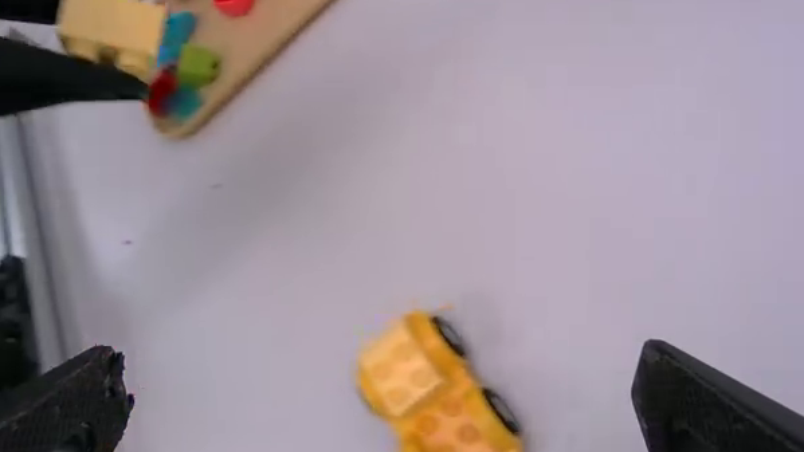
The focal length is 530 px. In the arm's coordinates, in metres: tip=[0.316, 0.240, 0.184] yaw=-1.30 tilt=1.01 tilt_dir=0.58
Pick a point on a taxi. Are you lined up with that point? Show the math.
Taxi: pixel (440, 403)
Going straight down, the gripper lands at: (568, 427)
Gap right in the image ≈ -0.060 m
Gap up in the image ≈ 0.012 m
Image right, in the arm's axes = (cos(yaw), sin(yaw)) = (cos(-1.30), sin(-1.30)) = (0.267, -0.964)
Image up, in the arm's axes = (-sin(yaw), cos(yaw)) = (0.964, 0.267)
Move = gap right × image right + gap up × image up = -0.060 × (0.267, -0.964) + 0.012 × (0.964, 0.267) = (-0.004, 0.061) m
Target = tip + move = (0.316, 0.240) + (-0.004, 0.061) = (0.312, 0.301) m
Length of the move = √((-0.004)² + 0.061²) = 0.061 m
Lined up (within 0.02 m)? 0.061 ≥ 0.02, so no
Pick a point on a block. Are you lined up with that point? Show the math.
Block: pixel (113, 28)
Going straight down, the gripper lands at: (568, 427)
Gap right in the image ≈ -0.095 m
Gap up in the image ≈ 0.116 m
Image right, in the arm's axes = (cos(yaw), sin(yaw)) = (cos(-1.30), sin(-1.30)) = (0.267, -0.964)
Image up, in the arm's axes = (-sin(yaw), cos(yaw)) = (0.964, 0.267)
Move = gap right × image right + gap up × image up = -0.095 × (0.267, -0.964) + 0.116 × (0.964, 0.267) = (0.086, 0.123) m
Target = tip + move = (0.316, 0.240) + (0.086, 0.123) = (0.402, 0.363) m
Length of the move = √(0.086² + 0.123²) = 0.150 m
Lined up (within 0.02 m)? 0.150 ≥ 0.02, so no
